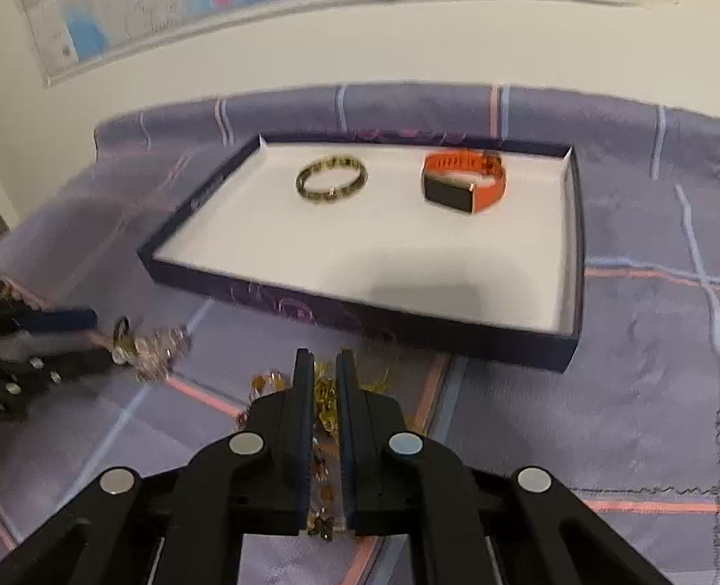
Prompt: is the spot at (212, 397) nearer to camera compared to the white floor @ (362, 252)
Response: Yes.

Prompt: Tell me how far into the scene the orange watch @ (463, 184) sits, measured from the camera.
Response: 28.1 centimeters.

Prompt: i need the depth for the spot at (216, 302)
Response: 27.9 centimeters.

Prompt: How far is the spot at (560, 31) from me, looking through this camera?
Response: 29.7 centimeters.

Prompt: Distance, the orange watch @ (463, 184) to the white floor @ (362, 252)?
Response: 8.7 centimeters.

